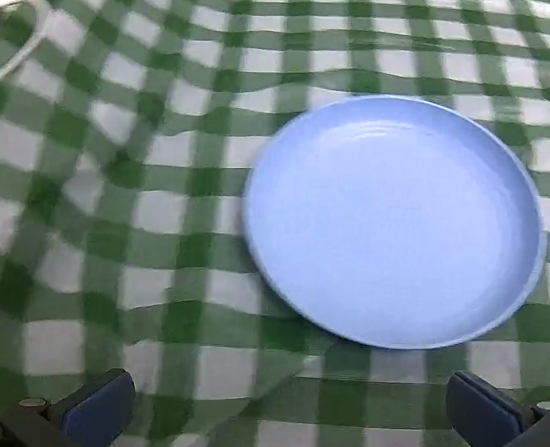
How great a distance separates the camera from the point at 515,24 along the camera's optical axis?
1.403ft

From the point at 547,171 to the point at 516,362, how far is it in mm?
162

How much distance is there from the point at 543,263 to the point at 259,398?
0.208 meters

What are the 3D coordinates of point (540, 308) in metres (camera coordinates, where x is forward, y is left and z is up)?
(0.272, -0.171, -0.053)

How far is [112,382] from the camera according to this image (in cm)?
11.9

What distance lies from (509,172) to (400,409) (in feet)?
0.598

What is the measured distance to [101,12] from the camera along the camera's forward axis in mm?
347

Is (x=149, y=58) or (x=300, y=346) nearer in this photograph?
(x=300, y=346)

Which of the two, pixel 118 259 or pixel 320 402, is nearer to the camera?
pixel 320 402

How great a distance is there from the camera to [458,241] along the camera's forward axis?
0.984 ft

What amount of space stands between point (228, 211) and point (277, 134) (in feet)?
0.211

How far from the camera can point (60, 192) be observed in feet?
0.876

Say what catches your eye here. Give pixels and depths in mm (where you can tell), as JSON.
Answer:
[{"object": "empty light-blue plate", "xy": [392, 221], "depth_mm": 313}, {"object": "white charging cable", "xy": [11, 63]}]

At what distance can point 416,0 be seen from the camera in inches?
17.87

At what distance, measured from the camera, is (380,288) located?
289 millimetres

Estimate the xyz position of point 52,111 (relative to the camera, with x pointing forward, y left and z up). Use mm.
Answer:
(281, 144, 74)

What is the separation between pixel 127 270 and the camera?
0.969 ft
